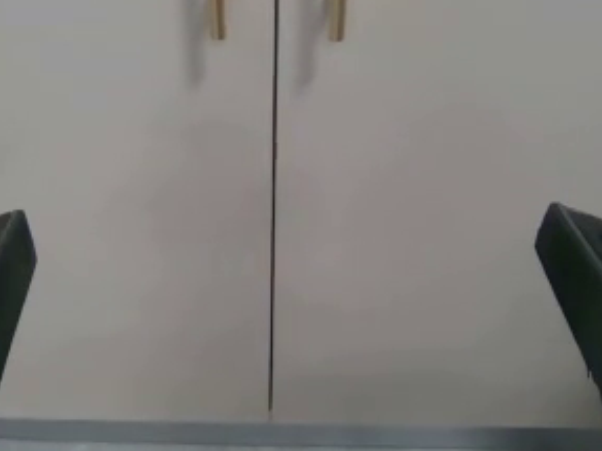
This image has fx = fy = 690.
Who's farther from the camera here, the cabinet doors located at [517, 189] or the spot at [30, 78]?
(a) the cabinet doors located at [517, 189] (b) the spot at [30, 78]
(a) the cabinet doors located at [517, 189]
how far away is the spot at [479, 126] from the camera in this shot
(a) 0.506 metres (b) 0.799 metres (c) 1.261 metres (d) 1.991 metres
(a) 0.506 metres
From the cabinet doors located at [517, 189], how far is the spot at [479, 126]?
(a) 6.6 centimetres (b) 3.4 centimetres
(a) 6.6 centimetres
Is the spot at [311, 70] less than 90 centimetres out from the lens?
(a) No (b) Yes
(b) Yes
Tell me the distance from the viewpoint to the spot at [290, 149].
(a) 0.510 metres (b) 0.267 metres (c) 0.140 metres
(a) 0.510 metres
